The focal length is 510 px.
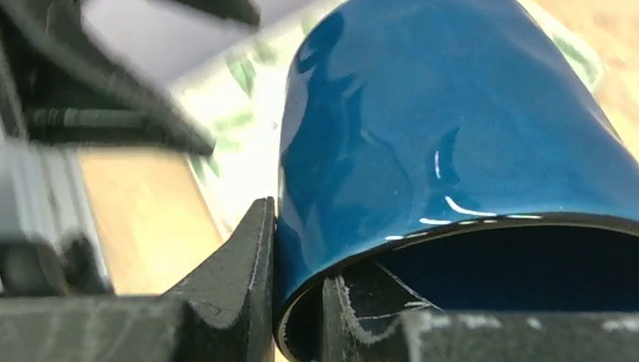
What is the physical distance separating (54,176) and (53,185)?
0.012 metres

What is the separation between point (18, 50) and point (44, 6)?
0.020 metres

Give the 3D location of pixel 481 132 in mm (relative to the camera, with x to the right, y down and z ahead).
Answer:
(30, -9, 96)

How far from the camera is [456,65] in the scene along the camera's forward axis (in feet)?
0.359

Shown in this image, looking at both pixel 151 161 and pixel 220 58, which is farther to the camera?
pixel 220 58

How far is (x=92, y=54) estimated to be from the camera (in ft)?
0.635

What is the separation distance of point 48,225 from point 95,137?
48.2 cm

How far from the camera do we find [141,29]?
63.4cm

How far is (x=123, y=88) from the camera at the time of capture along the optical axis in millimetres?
201

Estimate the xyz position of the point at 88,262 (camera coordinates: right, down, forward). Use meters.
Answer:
(-0.265, 0.092, 0.575)

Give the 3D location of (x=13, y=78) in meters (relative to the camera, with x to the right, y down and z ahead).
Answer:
(-0.116, -0.039, 0.184)

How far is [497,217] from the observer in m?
0.084

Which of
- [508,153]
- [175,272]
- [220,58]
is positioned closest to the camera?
[508,153]

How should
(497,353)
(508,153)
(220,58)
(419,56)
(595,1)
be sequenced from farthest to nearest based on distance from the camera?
(220,58)
(595,1)
(419,56)
(508,153)
(497,353)

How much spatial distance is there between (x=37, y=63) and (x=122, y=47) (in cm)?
49.0

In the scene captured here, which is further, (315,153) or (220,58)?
(220,58)

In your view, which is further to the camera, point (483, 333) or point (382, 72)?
point (382, 72)

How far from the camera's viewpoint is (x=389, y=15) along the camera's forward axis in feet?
0.421

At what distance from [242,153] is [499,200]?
537 mm

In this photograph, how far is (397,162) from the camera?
0.324ft

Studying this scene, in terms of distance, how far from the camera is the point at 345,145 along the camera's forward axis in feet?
0.356

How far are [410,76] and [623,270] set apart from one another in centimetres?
7.3

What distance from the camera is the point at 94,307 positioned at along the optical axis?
0.034 m
